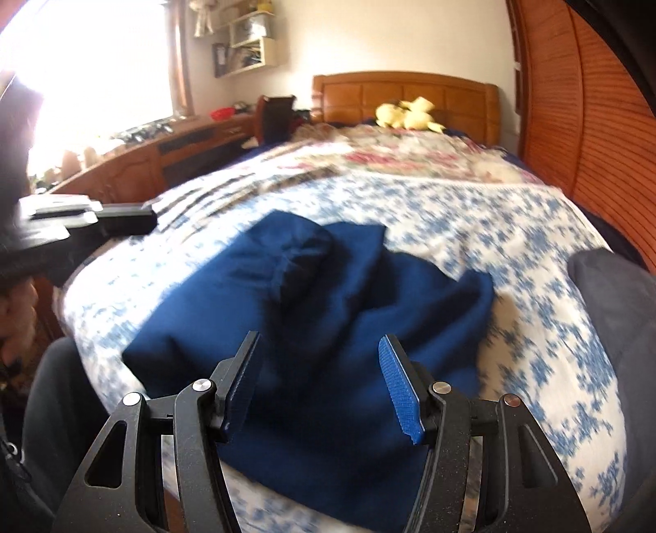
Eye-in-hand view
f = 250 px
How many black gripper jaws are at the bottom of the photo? There are two black gripper jaws at the bottom.
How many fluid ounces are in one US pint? 16 US fluid ounces.
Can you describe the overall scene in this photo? The photo shows a bedroom with a wooden headboard and a bed covered in floral bedding, with a bright window on the left. A dark blue piece of cloth lies on the bed in front of two black gripper jaws. A yellow soft toy sits near the headboard, and there are wooden furniture and small wall shelves in the background.
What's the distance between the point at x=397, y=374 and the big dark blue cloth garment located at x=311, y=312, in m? ~0.17 m
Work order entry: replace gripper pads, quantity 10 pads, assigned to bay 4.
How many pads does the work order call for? The work order calls for 10 pads.
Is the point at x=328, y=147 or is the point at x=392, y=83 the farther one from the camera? the point at x=392, y=83
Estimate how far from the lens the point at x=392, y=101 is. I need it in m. ~1.48 m
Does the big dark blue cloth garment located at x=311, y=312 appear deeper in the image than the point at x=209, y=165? nope
